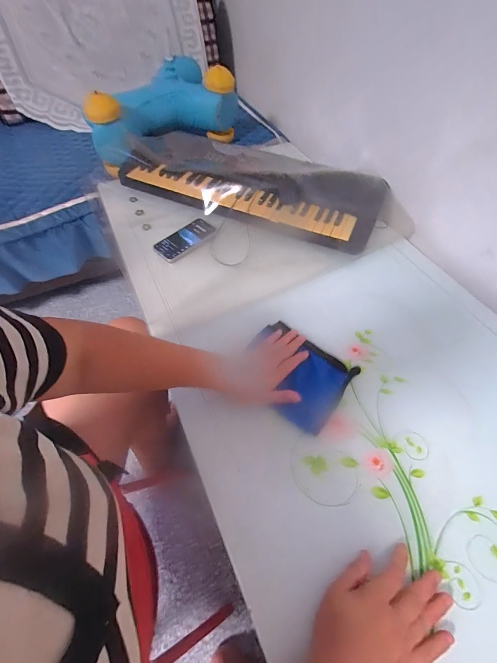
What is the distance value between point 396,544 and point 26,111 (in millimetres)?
1703

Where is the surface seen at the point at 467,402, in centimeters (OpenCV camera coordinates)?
(41.8, 13.6, 53.9)

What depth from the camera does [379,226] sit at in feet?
2.50

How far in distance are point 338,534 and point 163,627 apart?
0.61 m

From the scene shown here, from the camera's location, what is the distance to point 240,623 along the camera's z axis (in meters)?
0.70

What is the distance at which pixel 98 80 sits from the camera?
3.556ft

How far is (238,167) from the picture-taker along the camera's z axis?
80.7 centimetres

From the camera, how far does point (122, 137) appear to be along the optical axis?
89.4 cm

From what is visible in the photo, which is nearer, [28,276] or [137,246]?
[137,246]

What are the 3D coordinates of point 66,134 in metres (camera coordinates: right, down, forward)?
(-0.727, -0.786, 1.125)

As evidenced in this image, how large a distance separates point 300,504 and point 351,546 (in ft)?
0.28

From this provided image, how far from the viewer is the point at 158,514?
0.81m

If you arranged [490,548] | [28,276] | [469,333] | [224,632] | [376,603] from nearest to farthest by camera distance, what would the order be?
[376,603], [490,548], [469,333], [224,632], [28,276]

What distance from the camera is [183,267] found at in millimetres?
690

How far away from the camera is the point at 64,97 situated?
42.19 inches

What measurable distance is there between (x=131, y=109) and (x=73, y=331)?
2.927ft

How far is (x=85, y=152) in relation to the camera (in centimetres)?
103.0

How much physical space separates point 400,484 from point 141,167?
40.07 inches

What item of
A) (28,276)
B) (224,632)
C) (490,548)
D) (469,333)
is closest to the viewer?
(490,548)

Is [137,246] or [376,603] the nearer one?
[376,603]

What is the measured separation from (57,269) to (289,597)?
3.821 ft

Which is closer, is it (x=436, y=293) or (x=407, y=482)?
(x=407, y=482)

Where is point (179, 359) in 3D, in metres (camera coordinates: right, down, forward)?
(-0.108, 0.043, 0.441)
